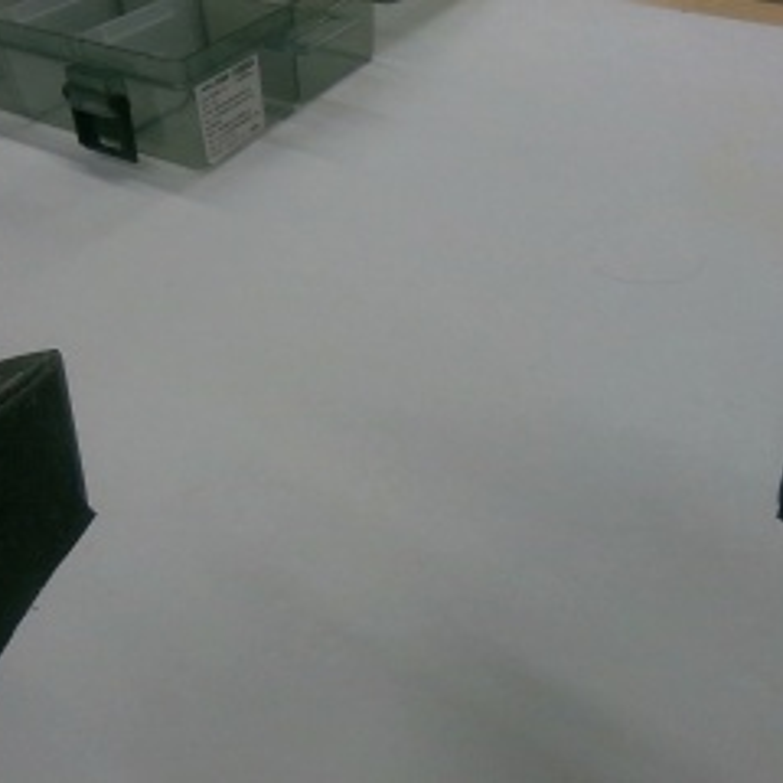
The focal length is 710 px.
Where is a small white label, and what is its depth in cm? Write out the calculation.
Position in the image: (230, 92)
Edges: (225, 71), (238, 148)
Size in pixels = sqrt((238 - 225)**2 + (148 - 71)**2) = 78 px
True size ~ 2.9 cm
Distance = focal length * true size / size in pixels = 710 * 2.9 / 78 = 26.4 cm
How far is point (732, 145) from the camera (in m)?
0.272
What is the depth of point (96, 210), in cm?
25.0
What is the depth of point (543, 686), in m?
0.133
